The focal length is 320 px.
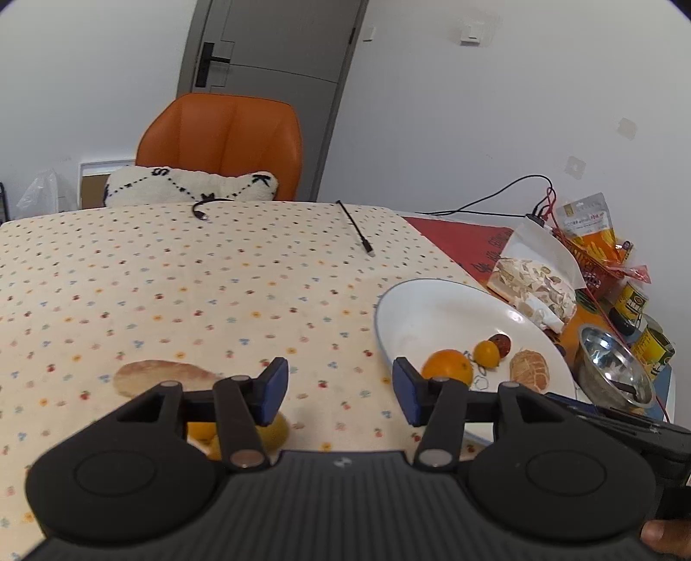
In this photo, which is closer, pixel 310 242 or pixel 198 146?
pixel 310 242

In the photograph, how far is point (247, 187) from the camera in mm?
749

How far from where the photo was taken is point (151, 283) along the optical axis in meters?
0.275

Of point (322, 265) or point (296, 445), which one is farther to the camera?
point (322, 265)

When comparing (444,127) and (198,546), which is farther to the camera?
(444,127)

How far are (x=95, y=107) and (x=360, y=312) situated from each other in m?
1.640

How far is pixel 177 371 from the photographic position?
6.87 inches

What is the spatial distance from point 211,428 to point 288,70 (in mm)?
1736

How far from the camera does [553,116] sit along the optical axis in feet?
2.225

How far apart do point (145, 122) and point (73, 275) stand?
4.653 ft

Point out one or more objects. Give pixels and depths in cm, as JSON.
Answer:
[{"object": "plate", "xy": [414, 315], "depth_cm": 30.7}, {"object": "orange chair", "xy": [225, 142], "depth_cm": 80.5}]

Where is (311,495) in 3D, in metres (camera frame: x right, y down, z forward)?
(-0.006, 0.037, 0.049)

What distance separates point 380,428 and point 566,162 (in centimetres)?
87.7

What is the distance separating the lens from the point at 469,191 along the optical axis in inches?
39.37

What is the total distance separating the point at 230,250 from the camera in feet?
1.188

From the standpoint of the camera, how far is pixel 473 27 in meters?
0.810

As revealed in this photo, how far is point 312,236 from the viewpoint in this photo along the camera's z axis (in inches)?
17.42

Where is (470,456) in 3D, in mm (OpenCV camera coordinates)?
(93, 122, 197)
